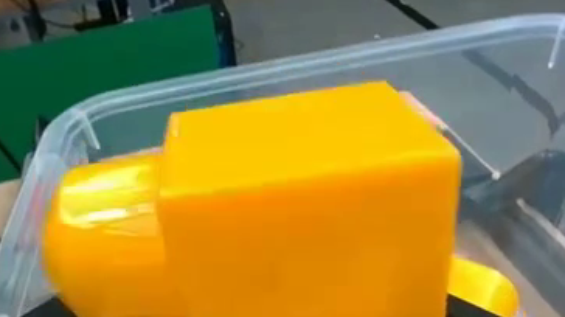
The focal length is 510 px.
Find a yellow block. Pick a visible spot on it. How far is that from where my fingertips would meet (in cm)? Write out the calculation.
Where the fingertips would meet: pixel (259, 299), depth: about 10.9 cm
Yellow block: pixel (311, 177), depth: about 6.7 cm
Ahead = object depth - fingertip depth = 6.7 - 10.9 = -4.2 cm
Right of the fingertips: about 0.3 cm
Down from the fingertips: about -2.3 cm
Straight-line distance = sqrt(ahead^2 + right^2 + down^2) = sqrt((-4.2)^2 + 0.3^2 + (-2.3)^2) = 4.8 cm
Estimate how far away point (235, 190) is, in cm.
6.8
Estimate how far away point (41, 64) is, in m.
1.206
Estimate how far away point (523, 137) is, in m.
0.273
